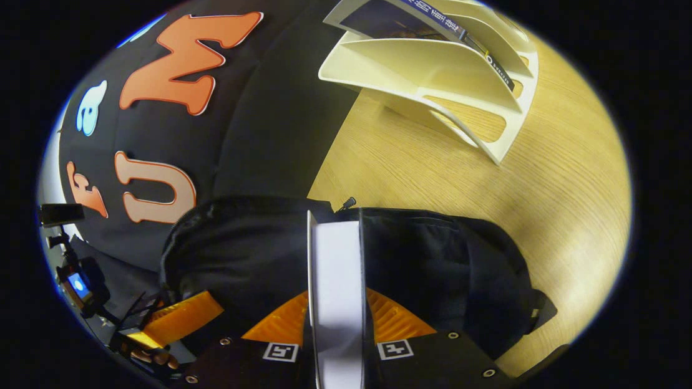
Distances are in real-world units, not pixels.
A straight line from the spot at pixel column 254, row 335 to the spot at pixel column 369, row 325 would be 6.0 centimetres long.
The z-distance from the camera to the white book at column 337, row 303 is 10.8 centimetres.
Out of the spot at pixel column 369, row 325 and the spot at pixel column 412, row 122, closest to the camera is the spot at pixel column 369, row 325.
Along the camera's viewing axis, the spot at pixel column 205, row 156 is 43.6 centimetres out.
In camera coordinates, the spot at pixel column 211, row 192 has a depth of 50.8 centimetres.
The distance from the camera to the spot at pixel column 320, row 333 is 9.5 centimetres.
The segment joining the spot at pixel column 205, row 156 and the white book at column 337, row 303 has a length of 53.5 centimetres.
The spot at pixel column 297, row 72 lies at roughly 40.2 centimetres from the camera.
